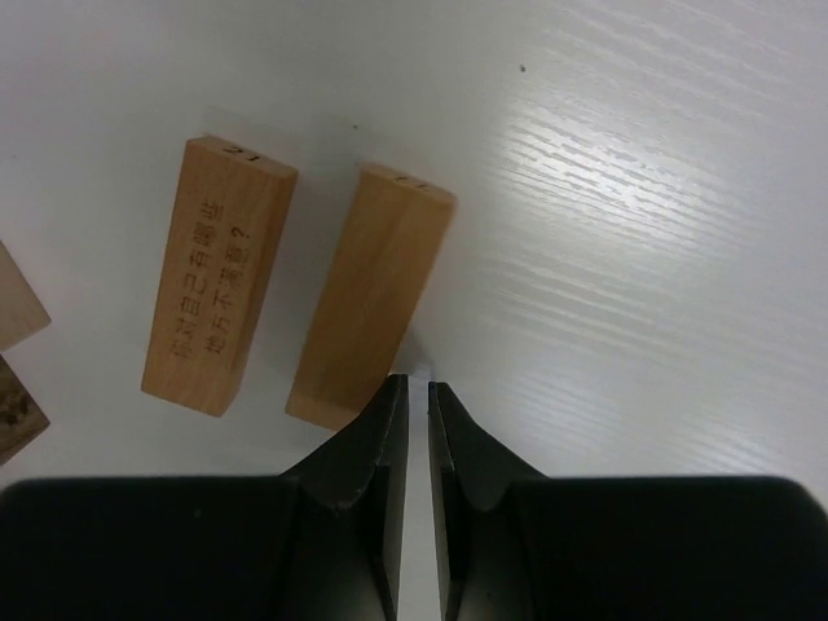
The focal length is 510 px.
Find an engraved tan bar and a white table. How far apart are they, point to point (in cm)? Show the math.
Engraved tan bar: at (220, 276), depth ~ 13.2 cm
White table: at (647, 194), depth ~ 13.2 cm
Difference in the image plane ~ 11.3 cm
Depth difference = 13.2 - 13.2 = 0.0 cm
Distance = sqrt(difference in the image plane**2 + depth difference**2) = sqrt(11.3**2 + 0.0**2) = 11.3 cm
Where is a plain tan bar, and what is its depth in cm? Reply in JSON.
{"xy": [371, 295], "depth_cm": 13.3}
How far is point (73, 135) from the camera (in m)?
0.132
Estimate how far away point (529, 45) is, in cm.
12.0
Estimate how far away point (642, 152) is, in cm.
12.8
